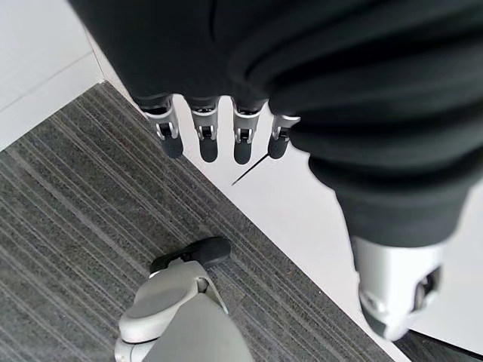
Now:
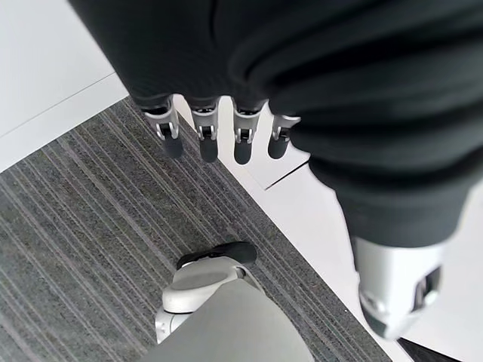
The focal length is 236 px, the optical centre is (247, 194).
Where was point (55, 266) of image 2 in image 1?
[20, 284]
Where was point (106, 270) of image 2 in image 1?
[74, 282]
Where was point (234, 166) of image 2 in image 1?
[200, 162]
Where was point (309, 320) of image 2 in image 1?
[286, 306]
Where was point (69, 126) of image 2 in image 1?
[18, 134]
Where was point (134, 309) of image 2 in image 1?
[110, 318]
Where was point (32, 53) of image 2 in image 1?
out of view
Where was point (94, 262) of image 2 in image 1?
[61, 275]
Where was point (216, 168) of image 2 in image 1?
[183, 166]
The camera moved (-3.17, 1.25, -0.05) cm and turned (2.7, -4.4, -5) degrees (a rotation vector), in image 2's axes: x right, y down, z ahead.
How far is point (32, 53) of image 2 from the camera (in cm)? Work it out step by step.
Match in image 1: out of view, so can't triangulate
Depth by eye ≈ 33.5 cm
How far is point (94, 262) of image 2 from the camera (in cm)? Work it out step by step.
Match in image 1: (61, 275)
Lens distortion: small
With the camera's turn undone = (61, 275) rotated by (-2.7, 4.4, 5) degrees = (80, 267)
Disparity in x = 80 - 94 = -14 px
Pixels from centre = 80 - 247 = -167 px
Depth = (focal length × move right - pixels from centre × move ahead) / disparity = (236 × (-3.17) - (-167) × (-0.05)) / (-14) = (-748.12 - 8.35) / (-14) = -756.47 / (-14) = 54.0 cm
